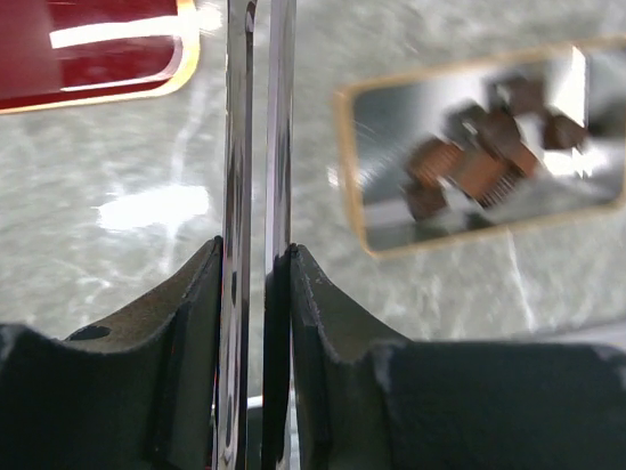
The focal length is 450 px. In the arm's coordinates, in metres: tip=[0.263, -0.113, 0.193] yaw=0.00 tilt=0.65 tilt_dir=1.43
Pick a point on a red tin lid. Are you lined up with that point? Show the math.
Red tin lid: pixel (41, 14)
Spot straight below the gripper: (244, 162)
Offset right in the image ~ -0.130 m
Offset up in the image ~ 0.099 m
Image right, in the arm's axes = (cos(yaw), sin(yaw)) = (cos(0.00), sin(0.00)) = (1.000, 0.000)
Image up, in the arm's axes = (-sin(yaw), cos(yaw)) = (0.000, 1.000)
Move = offset right * image right + offset up * image up = -0.130 * (1.000, 0.000) + 0.099 * (0.000, 1.000) = (-0.130, 0.099) m
New position = tip + move = (0.263, -0.113) + (-0.130, 0.099) = (0.133, -0.014) m
Length of the move = sqrt((-0.130)**2 + 0.099**2) = 0.163 m
Lined up (within 0.02 m)? 0.163 >= 0.02, so no
